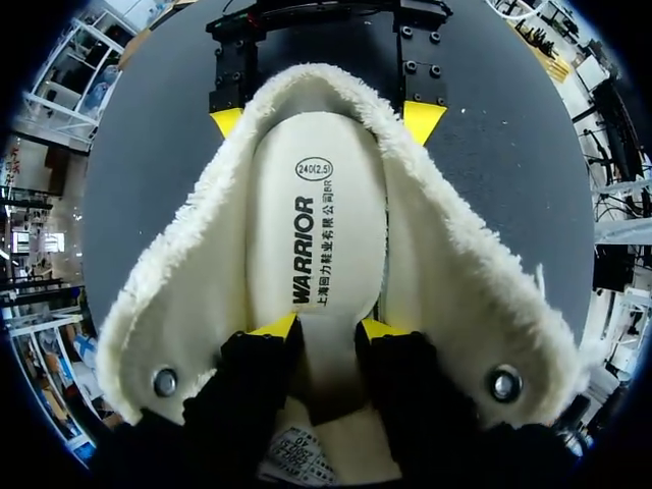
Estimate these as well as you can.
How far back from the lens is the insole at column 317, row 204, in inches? 3.8
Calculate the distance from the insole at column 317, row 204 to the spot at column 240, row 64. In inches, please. 3.4
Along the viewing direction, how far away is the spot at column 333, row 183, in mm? 96
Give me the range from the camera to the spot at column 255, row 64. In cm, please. 8.6
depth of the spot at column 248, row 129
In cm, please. 7.4
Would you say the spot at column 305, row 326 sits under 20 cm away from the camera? Yes
